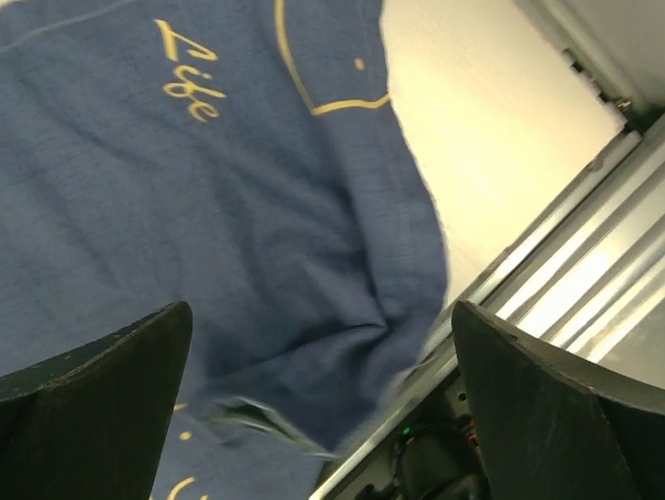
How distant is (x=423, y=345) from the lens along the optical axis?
31.1 cm

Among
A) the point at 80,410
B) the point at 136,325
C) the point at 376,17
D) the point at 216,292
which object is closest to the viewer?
the point at 80,410

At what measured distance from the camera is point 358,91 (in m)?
0.27

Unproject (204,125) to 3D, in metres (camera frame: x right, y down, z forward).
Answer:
(-0.081, -0.079, 0.275)

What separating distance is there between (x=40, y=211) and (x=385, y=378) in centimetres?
25.8

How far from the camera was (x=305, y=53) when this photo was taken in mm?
269

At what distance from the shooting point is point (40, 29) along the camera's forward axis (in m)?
0.26

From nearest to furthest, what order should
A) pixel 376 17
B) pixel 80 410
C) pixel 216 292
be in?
pixel 80 410
pixel 376 17
pixel 216 292

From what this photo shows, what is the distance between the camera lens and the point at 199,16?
262 millimetres

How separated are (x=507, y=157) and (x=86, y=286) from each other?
29.5 centimetres

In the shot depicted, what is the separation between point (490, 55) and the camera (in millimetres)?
280

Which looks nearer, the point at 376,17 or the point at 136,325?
the point at 136,325

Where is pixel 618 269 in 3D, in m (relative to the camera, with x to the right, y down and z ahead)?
(0.207, 0.014, 0.315)

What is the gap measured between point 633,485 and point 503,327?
2.16 inches

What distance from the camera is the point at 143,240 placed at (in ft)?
0.94

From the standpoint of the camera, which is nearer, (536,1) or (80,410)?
(80,410)

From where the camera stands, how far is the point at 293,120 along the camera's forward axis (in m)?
0.28

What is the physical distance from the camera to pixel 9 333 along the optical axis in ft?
0.97

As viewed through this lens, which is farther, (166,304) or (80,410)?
(166,304)

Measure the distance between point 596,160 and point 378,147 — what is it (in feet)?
0.51

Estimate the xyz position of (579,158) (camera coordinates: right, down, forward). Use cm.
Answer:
(16.9, -6.3, 29.9)

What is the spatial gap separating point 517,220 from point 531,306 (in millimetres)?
65

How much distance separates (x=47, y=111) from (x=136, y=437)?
0.24m
